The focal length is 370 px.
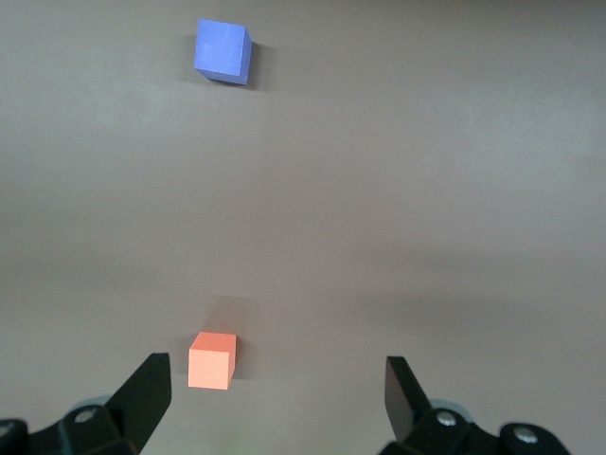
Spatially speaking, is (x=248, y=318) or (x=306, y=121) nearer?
(x=306, y=121)

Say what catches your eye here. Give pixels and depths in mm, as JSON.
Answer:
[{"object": "purple block", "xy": [222, 51], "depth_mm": 464}, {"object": "orange block", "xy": [211, 360], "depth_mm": 549}]

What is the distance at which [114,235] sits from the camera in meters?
0.57

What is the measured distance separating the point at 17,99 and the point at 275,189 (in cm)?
39.6

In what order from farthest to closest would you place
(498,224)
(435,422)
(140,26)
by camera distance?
(498,224)
(140,26)
(435,422)

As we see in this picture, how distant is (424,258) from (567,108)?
0.30 metres

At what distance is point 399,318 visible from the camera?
1.959 feet

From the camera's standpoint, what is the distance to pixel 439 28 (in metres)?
0.52

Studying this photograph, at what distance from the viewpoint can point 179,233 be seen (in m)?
0.57

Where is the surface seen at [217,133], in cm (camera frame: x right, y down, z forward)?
(-13.0, -14.1, 54.0)

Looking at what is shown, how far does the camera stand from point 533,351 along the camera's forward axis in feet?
2.00

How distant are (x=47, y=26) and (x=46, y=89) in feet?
0.28

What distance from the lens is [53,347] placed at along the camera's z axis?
604mm

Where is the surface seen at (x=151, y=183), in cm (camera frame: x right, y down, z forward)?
(-23.3, -6.9, 55.3)

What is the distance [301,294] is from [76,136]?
41.6 centimetres

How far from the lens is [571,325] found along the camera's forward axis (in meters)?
0.60

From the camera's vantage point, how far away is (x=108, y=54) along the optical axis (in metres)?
0.52

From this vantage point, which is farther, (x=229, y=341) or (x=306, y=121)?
(x=229, y=341)
